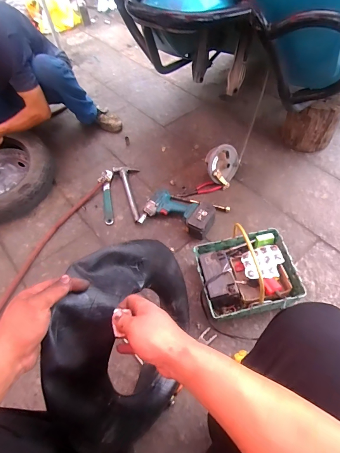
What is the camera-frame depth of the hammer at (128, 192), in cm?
117.4
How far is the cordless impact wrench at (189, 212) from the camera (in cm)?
105.9
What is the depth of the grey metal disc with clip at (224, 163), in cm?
113.6
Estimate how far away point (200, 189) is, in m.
1.144
